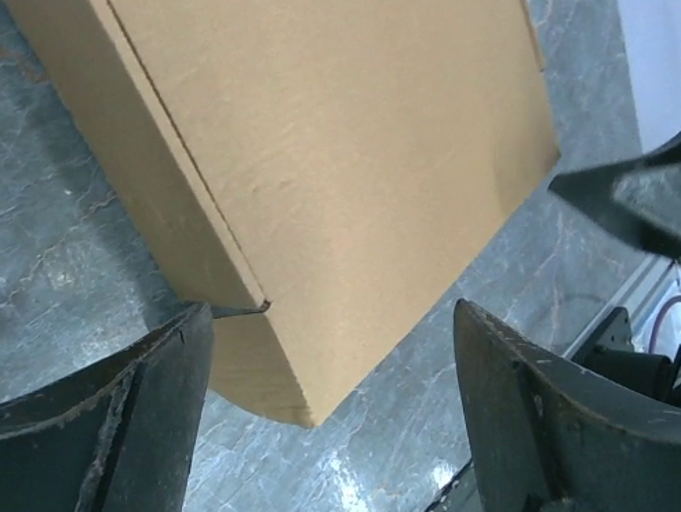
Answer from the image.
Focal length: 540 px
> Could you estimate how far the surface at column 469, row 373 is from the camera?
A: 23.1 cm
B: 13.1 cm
B
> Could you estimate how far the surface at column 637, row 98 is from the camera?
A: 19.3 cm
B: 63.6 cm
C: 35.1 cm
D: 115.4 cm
B
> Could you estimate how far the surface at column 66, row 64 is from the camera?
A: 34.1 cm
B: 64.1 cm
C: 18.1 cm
C
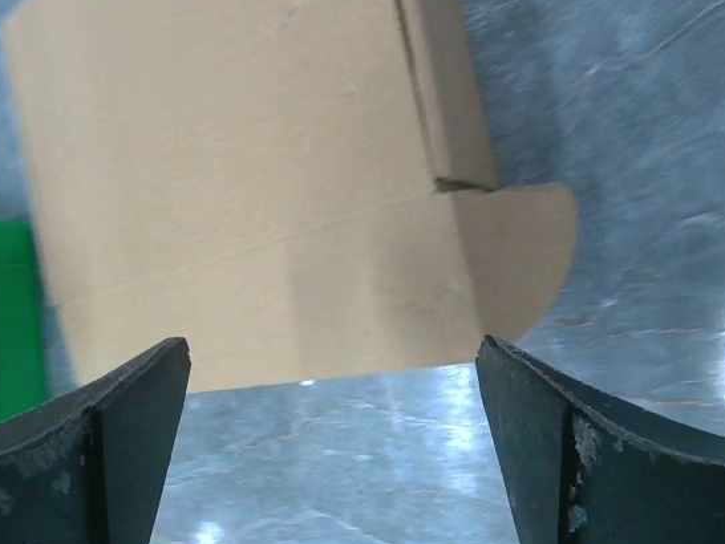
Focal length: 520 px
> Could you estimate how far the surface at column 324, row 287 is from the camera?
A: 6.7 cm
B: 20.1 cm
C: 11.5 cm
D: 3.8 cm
B
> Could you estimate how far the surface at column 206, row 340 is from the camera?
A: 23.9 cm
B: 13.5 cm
A
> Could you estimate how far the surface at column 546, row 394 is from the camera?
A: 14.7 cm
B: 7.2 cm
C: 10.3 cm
C
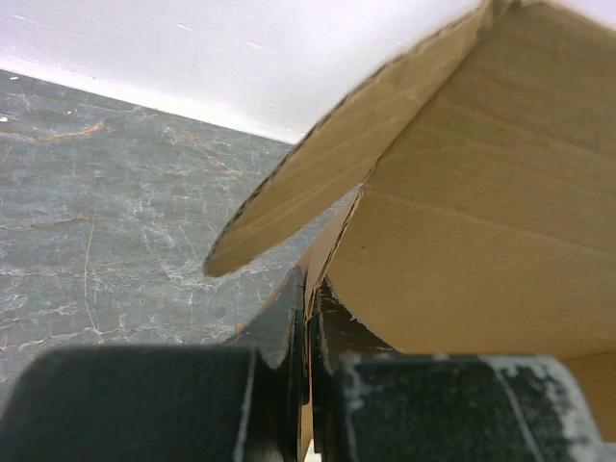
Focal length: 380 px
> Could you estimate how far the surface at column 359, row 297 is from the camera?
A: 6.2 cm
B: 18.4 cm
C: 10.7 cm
B
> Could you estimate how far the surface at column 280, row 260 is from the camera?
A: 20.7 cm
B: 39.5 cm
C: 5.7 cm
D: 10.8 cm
B
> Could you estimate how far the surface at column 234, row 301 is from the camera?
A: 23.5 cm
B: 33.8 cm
B
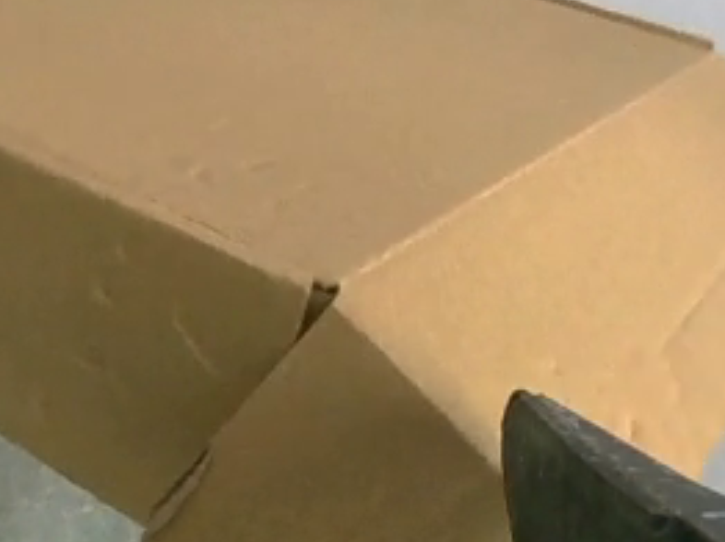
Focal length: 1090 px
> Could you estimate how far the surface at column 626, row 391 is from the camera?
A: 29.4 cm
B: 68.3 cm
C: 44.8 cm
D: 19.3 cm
D
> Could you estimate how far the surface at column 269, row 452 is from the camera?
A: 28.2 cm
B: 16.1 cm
B
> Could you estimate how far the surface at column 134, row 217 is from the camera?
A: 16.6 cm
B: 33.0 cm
A
